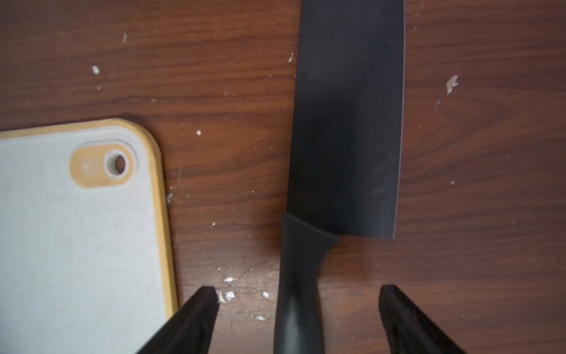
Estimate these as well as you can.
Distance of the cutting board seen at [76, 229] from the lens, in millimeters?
Approximately 133 mm.
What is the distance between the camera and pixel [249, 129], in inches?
About 5.1 in from the camera.
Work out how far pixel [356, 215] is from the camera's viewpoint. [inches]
About 4.9 in.
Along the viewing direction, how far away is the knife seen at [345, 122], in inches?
That's 4.9 in.
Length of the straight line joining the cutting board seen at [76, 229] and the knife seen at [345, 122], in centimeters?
Estimated: 19.0 cm.
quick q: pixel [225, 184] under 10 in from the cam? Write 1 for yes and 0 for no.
1
